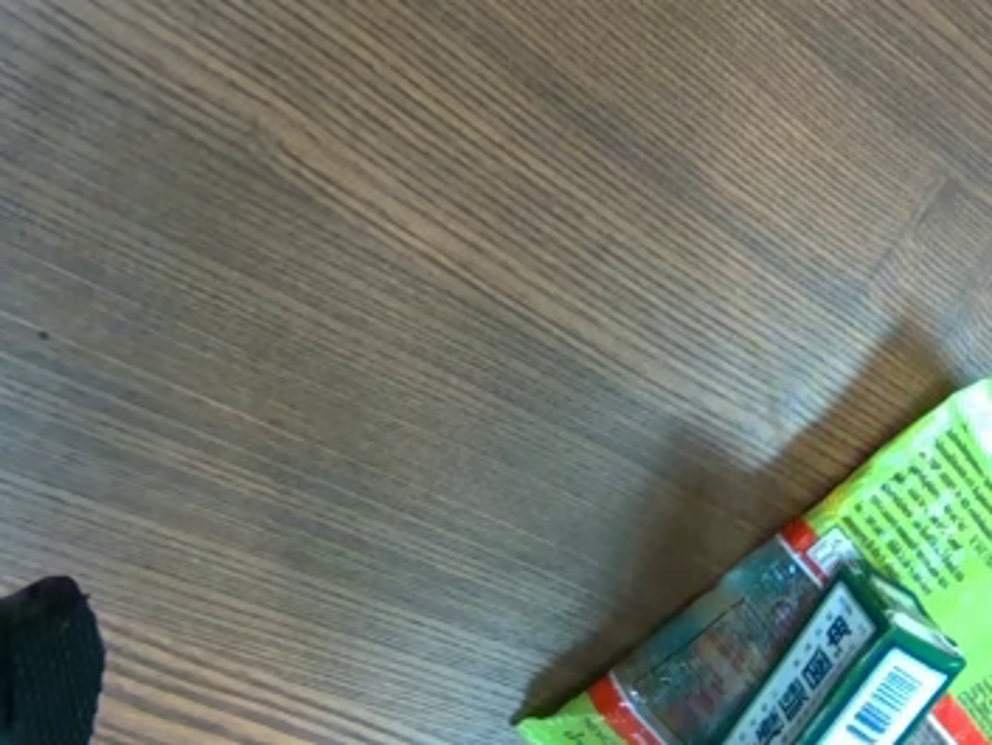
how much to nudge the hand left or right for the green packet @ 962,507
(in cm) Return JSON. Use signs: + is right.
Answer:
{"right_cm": 12.1}
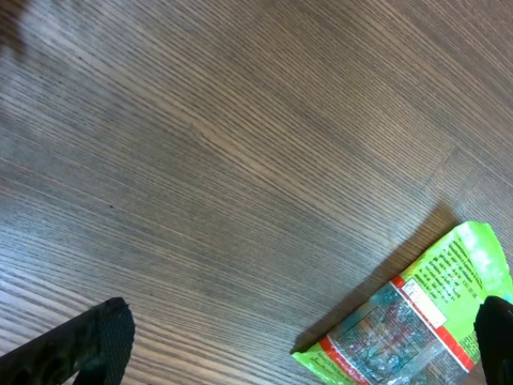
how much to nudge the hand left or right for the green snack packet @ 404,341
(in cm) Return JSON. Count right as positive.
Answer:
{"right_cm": 7.7}
